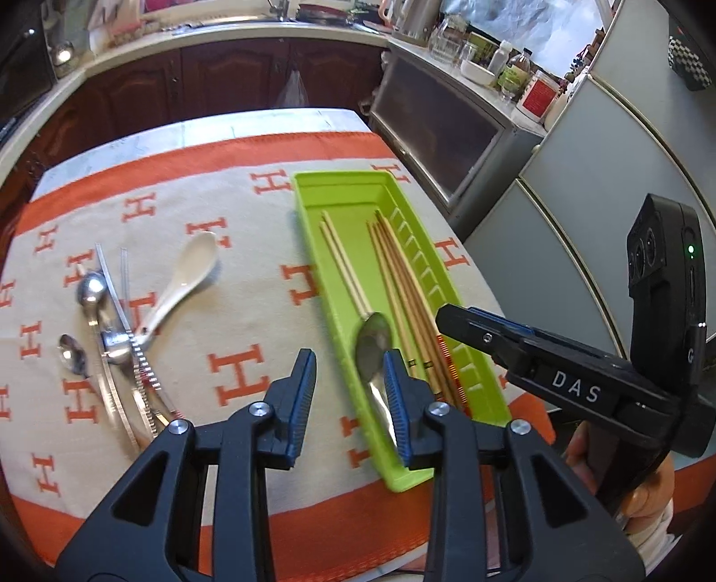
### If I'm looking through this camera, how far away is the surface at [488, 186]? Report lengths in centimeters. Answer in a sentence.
Its depth is about 64.1 centimetres.

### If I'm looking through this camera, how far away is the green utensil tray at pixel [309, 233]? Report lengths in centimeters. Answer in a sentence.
Its depth is about 23.0 centimetres.

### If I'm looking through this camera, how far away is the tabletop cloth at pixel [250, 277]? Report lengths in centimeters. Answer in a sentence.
Its depth is about 24.7 centimetres.

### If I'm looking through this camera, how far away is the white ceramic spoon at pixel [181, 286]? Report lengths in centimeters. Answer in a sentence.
Its depth is about 22.0 centimetres.

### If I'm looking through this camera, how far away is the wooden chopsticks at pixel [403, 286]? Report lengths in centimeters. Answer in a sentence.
Its depth is about 27.9 centimetres.

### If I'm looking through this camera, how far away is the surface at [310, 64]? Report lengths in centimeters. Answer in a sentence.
Its depth is about 71.2 centimetres.

